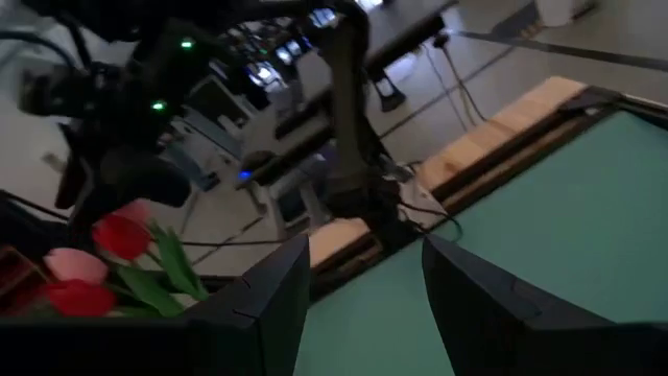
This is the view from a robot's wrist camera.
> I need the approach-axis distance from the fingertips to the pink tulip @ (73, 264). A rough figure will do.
15 centimeters
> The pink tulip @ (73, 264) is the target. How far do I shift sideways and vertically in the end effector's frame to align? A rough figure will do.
left: 23 centimeters; down: 10 centimeters
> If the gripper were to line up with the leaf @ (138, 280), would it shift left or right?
left
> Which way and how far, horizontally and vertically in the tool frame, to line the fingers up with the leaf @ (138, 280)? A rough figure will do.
left: 20 centimeters; down: 14 centimeters
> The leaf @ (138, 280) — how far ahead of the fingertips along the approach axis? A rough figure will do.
18 centimeters
